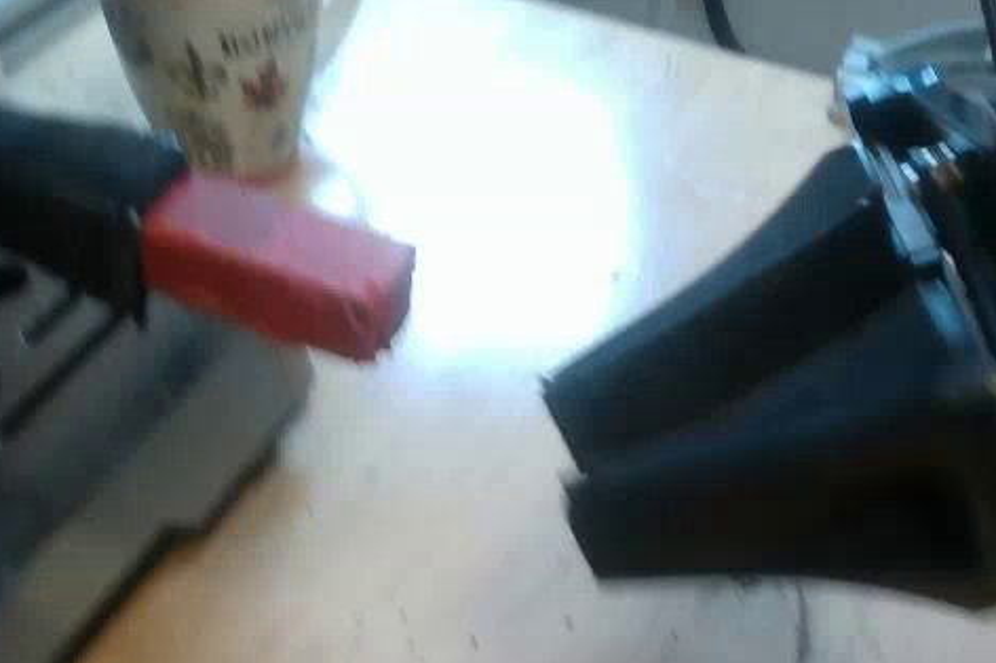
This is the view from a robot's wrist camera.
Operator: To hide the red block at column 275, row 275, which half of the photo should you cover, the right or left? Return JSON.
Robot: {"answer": "left"}
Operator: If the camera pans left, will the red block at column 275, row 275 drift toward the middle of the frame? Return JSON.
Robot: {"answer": "yes"}
